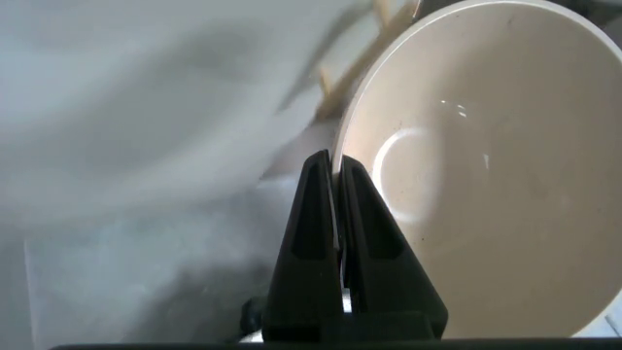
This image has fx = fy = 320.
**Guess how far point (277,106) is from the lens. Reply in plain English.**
The distance between the camera and point (277,106) comes out to 34.7cm.

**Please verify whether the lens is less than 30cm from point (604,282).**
Yep

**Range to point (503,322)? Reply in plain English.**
From the lens, point (503,322) is about 14.8cm away.

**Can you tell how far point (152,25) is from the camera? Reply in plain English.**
From the viewpoint of this photo, point (152,25) is 18.5cm away.

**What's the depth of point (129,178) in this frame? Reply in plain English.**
The scene depth at point (129,178) is 41.2cm.

